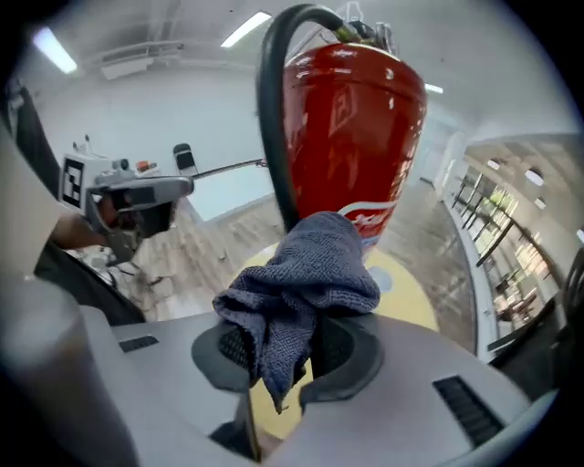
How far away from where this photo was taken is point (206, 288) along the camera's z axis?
109.0 cm

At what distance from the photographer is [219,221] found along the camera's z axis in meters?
0.55

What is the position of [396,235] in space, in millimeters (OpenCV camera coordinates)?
(1505, 58, 1670)

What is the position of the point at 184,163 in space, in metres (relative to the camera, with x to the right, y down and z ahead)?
(-2.757, -1.784, 2.886)

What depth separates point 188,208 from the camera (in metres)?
2.07

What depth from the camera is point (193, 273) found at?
1191mm

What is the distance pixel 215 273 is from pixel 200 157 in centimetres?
361.2

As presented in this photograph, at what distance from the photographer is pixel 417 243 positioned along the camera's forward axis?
1.54 m

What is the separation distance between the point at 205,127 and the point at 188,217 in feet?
9.18

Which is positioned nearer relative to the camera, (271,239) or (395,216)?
(271,239)

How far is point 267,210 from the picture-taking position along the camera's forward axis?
6.760 feet

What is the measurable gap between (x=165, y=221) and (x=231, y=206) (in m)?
0.43

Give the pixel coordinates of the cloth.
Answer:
(306, 273)

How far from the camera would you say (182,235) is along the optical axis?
5.130 feet

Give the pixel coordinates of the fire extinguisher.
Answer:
(351, 119)

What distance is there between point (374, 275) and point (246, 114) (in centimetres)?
490.7

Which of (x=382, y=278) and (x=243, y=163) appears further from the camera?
(x=243, y=163)

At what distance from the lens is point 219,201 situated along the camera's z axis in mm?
624
